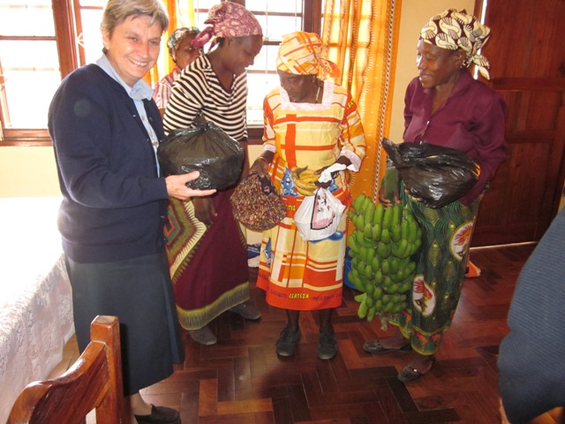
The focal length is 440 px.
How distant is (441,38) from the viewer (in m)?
1.89

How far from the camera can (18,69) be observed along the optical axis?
11.0ft

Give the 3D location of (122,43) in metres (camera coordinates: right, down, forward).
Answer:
(-0.51, -0.53, 1.40)

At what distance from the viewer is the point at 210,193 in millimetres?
1500

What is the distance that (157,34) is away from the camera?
1.45 m

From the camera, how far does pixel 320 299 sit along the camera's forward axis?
93.4 inches

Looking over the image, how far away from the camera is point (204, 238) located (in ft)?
7.98

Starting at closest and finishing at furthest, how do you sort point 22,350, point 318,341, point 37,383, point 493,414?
point 37,383
point 22,350
point 493,414
point 318,341

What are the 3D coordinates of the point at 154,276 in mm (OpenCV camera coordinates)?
(-467, 234, 1624)

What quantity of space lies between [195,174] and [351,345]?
164cm

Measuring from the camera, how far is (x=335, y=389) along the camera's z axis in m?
2.26

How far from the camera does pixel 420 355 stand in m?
2.35

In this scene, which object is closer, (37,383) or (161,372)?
(37,383)

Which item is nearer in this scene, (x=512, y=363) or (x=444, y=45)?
(x=512, y=363)

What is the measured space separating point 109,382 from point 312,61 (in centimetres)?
164

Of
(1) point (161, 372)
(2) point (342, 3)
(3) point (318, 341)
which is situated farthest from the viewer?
(2) point (342, 3)

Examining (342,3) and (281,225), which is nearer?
(281,225)

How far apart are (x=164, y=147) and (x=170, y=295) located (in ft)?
1.97

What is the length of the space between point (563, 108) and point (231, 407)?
3576 millimetres

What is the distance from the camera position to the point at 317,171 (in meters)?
2.16

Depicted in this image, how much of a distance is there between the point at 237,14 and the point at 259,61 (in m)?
1.51

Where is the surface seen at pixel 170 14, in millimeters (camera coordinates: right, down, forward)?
(-763, -1349, 3035)

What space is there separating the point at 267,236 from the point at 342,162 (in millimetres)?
596
